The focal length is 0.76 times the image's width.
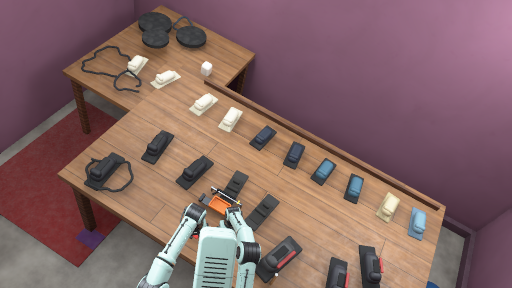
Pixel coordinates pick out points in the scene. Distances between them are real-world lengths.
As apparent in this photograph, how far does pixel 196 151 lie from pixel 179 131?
0.628ft

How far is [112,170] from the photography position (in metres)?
2.275

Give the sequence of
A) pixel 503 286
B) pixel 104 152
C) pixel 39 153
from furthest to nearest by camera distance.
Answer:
pixel 39 153
pixel 503 286
pixel 104 152

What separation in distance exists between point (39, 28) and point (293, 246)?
2.279m

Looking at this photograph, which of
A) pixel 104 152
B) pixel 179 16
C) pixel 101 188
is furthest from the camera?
pixel 179 16

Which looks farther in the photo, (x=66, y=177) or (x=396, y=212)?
(x=396, y=212)

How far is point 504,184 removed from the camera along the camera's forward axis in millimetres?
2890

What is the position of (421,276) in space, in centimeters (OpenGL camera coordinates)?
(95.1, -76.1, -226.5)

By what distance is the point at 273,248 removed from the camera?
219.6 cm

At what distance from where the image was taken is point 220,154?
2.521 meters

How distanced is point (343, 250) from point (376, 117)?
1.218 metres

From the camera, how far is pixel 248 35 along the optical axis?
315.4cm

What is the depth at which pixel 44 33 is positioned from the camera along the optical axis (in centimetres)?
281.9

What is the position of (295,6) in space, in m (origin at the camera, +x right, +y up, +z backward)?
(0.279, 0.971, -2.784)

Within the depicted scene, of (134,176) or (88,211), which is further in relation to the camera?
(88,211)

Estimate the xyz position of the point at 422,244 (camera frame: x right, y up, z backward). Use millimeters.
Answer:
(1013, -611, -2398)

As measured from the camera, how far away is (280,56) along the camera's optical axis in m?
3.133

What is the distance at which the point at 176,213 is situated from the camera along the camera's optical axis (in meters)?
2.213

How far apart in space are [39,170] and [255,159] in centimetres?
169.2

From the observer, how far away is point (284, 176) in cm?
251.1

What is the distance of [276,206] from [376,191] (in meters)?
0.707

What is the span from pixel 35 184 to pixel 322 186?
2.087 meters

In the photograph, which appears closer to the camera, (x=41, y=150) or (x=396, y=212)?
(x=396, y=212)
